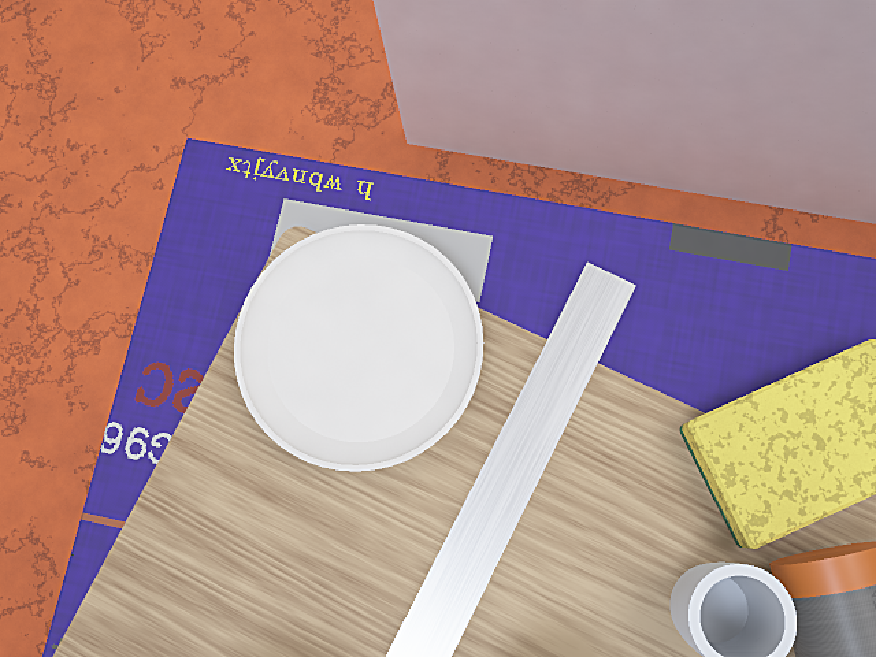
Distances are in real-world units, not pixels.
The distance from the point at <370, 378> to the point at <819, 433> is 0.225 metres.
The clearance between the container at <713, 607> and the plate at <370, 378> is 0.133 metres.
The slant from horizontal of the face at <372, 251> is 28 degrees.
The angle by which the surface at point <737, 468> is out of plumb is 90 degrees.
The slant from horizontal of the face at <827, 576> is 22 degrees.
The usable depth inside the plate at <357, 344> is 0.009 metres.
